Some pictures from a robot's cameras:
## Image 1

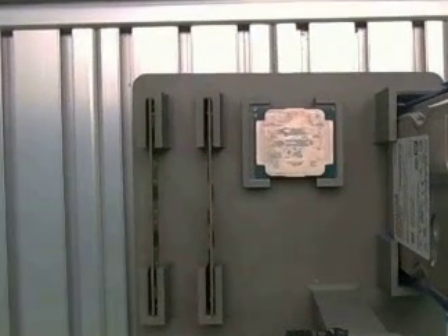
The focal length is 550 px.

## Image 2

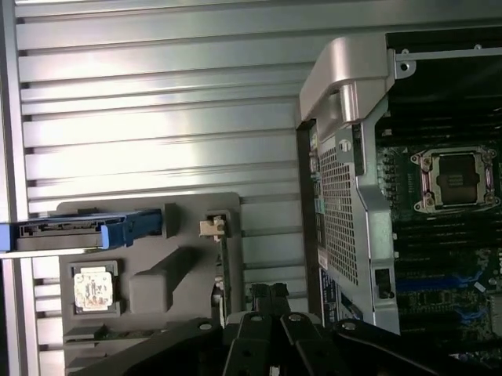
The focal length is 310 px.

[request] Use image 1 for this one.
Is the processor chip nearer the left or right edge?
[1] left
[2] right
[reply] 2
